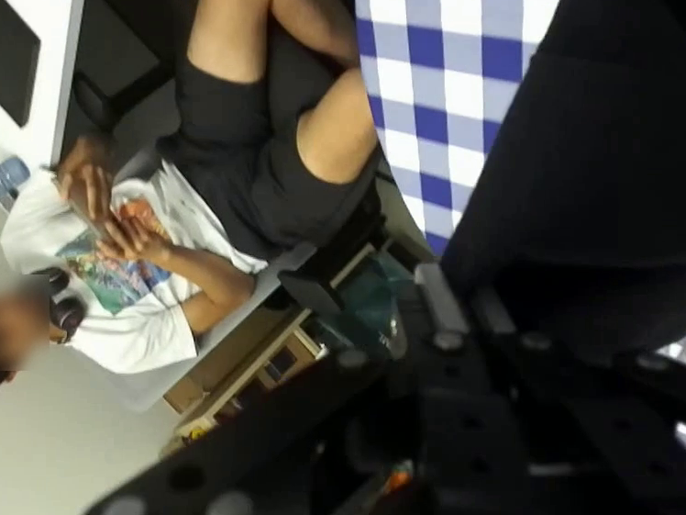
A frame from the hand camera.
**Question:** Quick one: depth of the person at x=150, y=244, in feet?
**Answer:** 4.3 ft.

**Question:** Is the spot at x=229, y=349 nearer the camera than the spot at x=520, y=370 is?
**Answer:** Nope.

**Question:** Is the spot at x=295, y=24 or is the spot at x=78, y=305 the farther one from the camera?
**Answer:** The spot at x=78, y=305.

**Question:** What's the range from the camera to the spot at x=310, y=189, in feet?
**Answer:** 4.2 ft.

